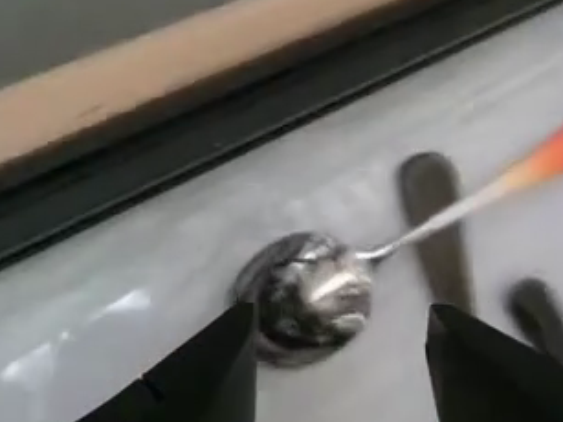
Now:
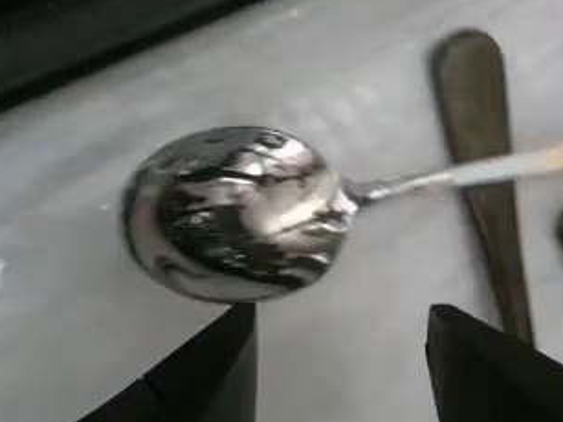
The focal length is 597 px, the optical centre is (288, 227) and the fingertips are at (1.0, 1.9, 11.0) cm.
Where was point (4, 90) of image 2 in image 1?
[96, 213]
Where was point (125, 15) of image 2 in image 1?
[169, 161]
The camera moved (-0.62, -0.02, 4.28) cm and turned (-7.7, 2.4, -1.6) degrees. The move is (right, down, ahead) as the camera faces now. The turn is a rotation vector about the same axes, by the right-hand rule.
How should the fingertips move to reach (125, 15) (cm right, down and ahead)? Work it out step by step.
Match in image 1: (169, 161)
Lens distortion: small
Corrected for the turn = (169, 161) rotated by (7.7, -2.4, 1.6) degrees = (143, 73)
Parallax in y = 73 − 15 = 58 px
Pixels from centre = 73 − 227 = -154 px
Depth = (focal length × move down − pixels from centre × move ahead) ÷ parallax = (597 × (-0.02) − (-154) × 4.28) ÷ 58 = (-11.94 − (-659.12)) ÷ 58 = 647.18 ÷ 58 = 11.2 cm
Right of the camera = (x − centre x) × depth ÷ focal length = (125 − 288) × 11.2 ÷ 597 = -3.1 cm
Down from the camera = (y − centre y) × depth ÷ focal length = (15 − 227) × 11.2 ÷ 597 = -4.0 cm
From the fingertips = (right, down, depth) − fingertips = (-3.1, -4.0, 11.2) − (1.0, 1.9, 11.0) = (-4.1, -5.9, 0.2) cm
Between the fingers? no
